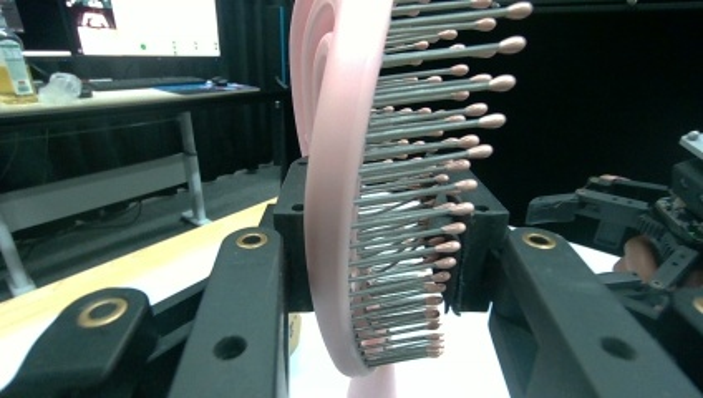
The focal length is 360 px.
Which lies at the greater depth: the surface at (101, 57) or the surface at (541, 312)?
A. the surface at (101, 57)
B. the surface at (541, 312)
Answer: A. the surface at (101, 57)
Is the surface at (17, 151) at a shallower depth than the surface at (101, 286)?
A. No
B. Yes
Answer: A. No
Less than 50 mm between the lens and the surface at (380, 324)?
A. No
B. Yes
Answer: A. No
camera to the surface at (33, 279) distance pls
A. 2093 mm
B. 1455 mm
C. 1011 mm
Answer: B. 1455 mm
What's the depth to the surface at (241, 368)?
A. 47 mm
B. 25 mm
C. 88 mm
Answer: A. 47 mm
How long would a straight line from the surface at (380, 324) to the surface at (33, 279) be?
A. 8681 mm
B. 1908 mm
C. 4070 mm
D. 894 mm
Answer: B. 1908 mm
